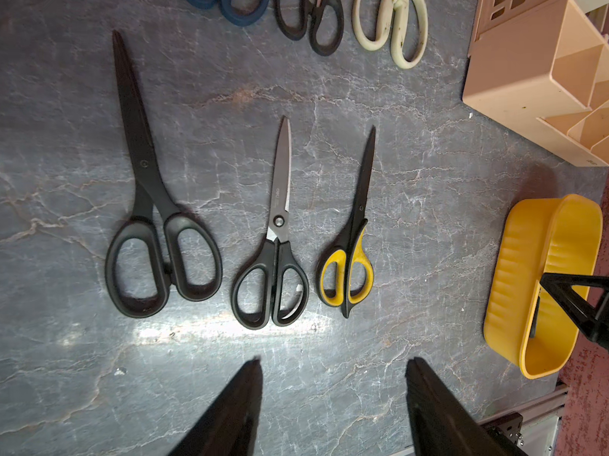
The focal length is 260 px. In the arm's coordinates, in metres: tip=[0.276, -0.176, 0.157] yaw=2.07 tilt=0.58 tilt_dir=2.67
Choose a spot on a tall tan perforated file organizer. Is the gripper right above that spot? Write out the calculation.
Tall tan perforated file organizer: pixel (548, 79)
Spot straight below the gripper: (256, 267)
Error right in the image ~ 0.242 m
Error up in the image ~ 0.149 m
Image right, in the arm's axes = (cos(yaw), sin(yaw)) = (cos(2.07), sin(2.07)) = (-0.479, 0.878)
Image up, in the arm's axes = (-sin(yaw), cos(yaw)) = (-0.878, -0.479)
Move = error right * image right + error up * image up = 0.242 * (-0.479, 0.878) + 0.149 * (-0.878, -0.479) = (-0.247, 0.141) m
New position = tip + move = (0.276, -0.176) + (-0.247, 0.141) = (0.029, -0.035) m
Length of the move = sqrt((-0.247)**2 + 0.141**2) = 0.284 m
Lined up (within 0.02 m)? 0.284 >= 0.02, so no
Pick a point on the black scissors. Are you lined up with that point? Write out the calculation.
Black scissors: pixel (345, 252)
Spot straight below the gripper: (256, 267)
Error right in the image ~ 0.084 m
Error up in the image ~ 0.002 m
Image right, in the arm's axes = (cos(yaw), sin(yaw)) = (cos(2.07), sin(2.07)) = (-0.479, 0.878)
Image up, in the arm's axes = (-sin(yaw), cos(yaw)) = (-0.878, -0.479)
Move = error right * image right + error up * image up = 0.084 * (-0.479, 0.878) + 0.002 * (-0.878, -0.479) = (-0.042, 0.073) m
New position = tip + move = (0.276, -0.176) + (-0.042, 0.073) = (0.234, -0.103) m
Length of the move = sqrt((-0.042)**2 + 0.073**2) = 0.084 m
Lined up (within 0.02 m)? 0.084 >= 0.02, so no
